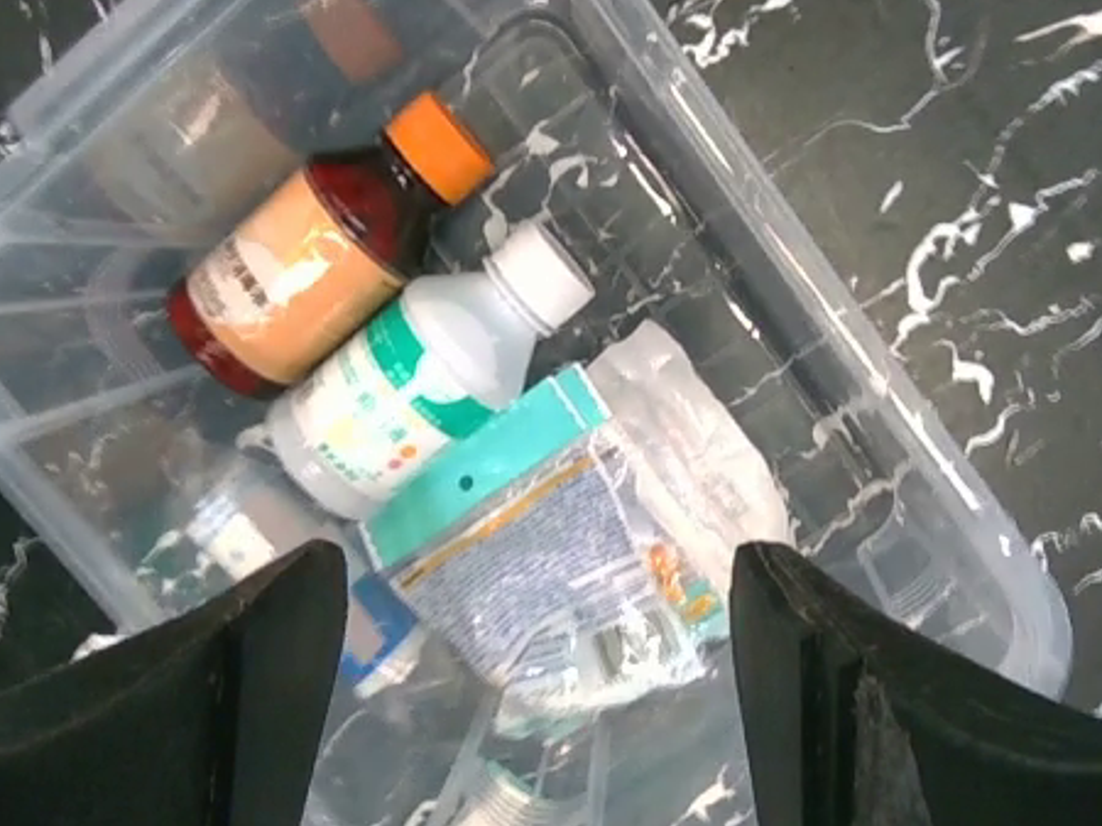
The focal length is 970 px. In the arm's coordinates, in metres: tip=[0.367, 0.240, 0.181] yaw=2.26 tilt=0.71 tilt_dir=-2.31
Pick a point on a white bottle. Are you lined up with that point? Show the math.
White bottle: pixel (444, 354)
Where the gripper would land if lowered vertically: (606, 418)
Offset right in the picture ≈ -0.043 m
Offset up in the picture ≈ 0.020 m
Picture right, in the arm's axes = (cos(yaw), sin(yaw)) = (cos(2.26), sin(2.26)) = (-0.636, 0.772)
Picture up, in the arm's axes = (-sin(yaw), cos(yaw)) = (-0.772, -0.636)
Move = offset right × picture right + offset up × picture up = -0.043 × (-0.636, 0.772) + 0.020 × (-0.772, -0.636) = (0.012, -0.046) m
New position = tip + move = (0.367, 0.240) + (0.012, -0.046) = (0.379, 0.194) m
Length of the move = √(0.012² + (-0.046)²) = 0.048 m
Lined up (within 0.02 m)? 0.048 ≥ 0.02, so no
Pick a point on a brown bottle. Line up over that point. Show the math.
Brown bottle: pixel (334, 243)
Where the gripper would land if lowered vertically: (606, 418)
Offset right in the picture ≈ -0.073 m
Offset up in the picture ≈ 0.050 m
Picture right, in the arm's axes = (cos(yaw), sin(yaw)) = (cos(2.26), sin(2.26)) = (-0.636, 0.772)
Picture up, in the arm's axes = (-sin(yaw), cos(yaw)) = (-0.772, -0.636)
Move = offset right × picture right + offset up × picture up = -0.073 × (-0.636, 0.772) + 0.050 × (-0.772, -0.636) = (0.008, -0.088) m
New position = tip + move = (0.367, 0.240) + (0.008, -0.088) = (0.375, 0.152) m
Length of the move = √(0.008² + (-0.088)²) = 0.088 m
Lined up before moving (within 0.02 m)? 0.088 ≥ 0.02, so no
